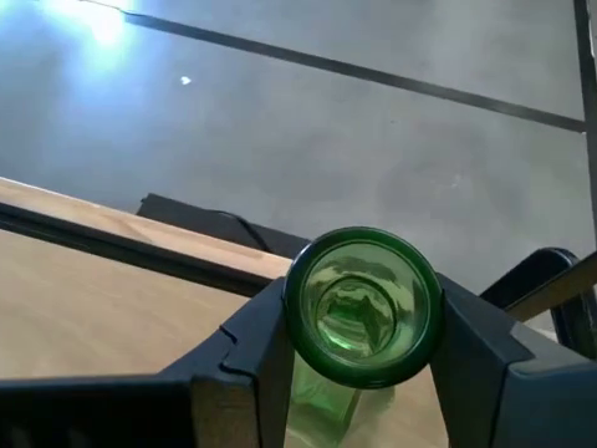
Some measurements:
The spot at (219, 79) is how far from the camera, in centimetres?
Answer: roughly 163.2 cm
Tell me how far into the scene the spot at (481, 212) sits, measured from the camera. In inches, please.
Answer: roughly 53.3 in
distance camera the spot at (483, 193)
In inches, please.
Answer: roughly 54.9 in
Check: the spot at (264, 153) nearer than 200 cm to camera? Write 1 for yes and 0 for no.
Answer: 1
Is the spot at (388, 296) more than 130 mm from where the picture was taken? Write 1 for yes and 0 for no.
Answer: 0
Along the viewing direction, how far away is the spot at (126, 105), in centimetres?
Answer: roughly 154.0 cm
